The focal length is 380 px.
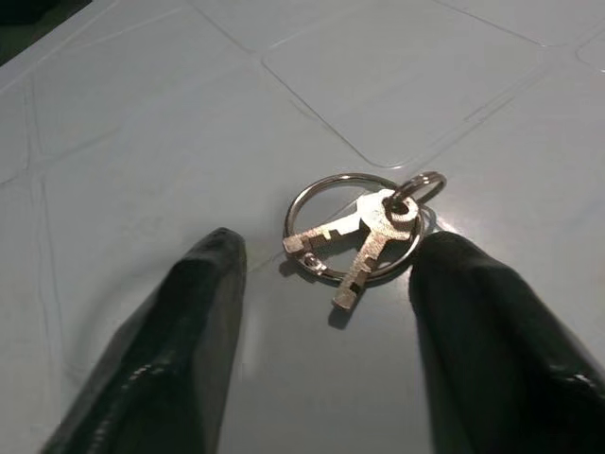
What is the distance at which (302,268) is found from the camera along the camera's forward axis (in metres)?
0.116

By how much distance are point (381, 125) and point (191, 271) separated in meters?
0.110

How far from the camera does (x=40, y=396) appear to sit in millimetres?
102

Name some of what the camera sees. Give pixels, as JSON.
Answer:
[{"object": "metal ring", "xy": [364, 227]}]

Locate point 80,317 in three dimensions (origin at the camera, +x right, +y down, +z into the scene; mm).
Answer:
(-67, 28, 117)

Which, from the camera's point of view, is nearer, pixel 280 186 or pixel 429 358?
pixel 429 358

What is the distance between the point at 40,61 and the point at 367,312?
0.938 feet

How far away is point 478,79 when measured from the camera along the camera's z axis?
0.555 ft

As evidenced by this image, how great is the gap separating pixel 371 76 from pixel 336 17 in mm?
74

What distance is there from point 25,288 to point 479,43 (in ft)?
0.728

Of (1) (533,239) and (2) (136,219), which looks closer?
(1) (533,239)

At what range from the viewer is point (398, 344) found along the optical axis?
0.318 ft

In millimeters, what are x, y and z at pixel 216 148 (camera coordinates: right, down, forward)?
(-36, -33, 163)

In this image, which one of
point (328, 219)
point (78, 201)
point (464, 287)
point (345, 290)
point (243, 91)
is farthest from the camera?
point (243, 91)

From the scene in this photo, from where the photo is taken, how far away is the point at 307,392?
0.093 metres

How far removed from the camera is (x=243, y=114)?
176 mm

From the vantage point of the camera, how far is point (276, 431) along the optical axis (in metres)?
0.088

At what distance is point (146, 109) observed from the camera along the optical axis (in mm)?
193
